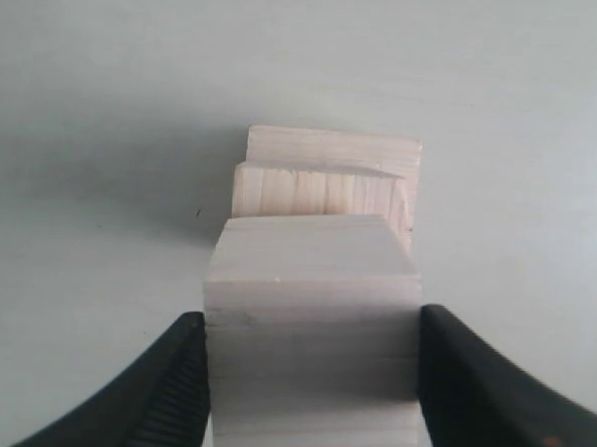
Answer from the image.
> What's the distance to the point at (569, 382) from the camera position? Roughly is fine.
around 33cm
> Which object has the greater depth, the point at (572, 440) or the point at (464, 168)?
the point at (464, 168)
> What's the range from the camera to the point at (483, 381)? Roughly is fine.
around 8cm
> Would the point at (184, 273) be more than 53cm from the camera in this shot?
no
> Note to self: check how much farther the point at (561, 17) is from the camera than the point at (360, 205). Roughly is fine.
around 12cm
